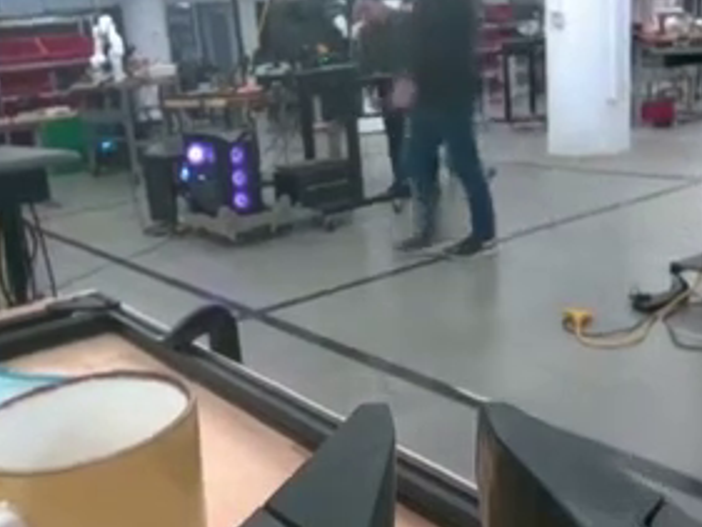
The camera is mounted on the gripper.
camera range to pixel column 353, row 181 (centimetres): 490.3
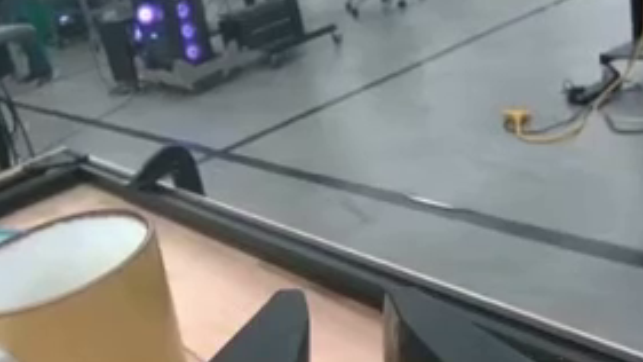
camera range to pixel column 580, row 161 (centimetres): 262.8
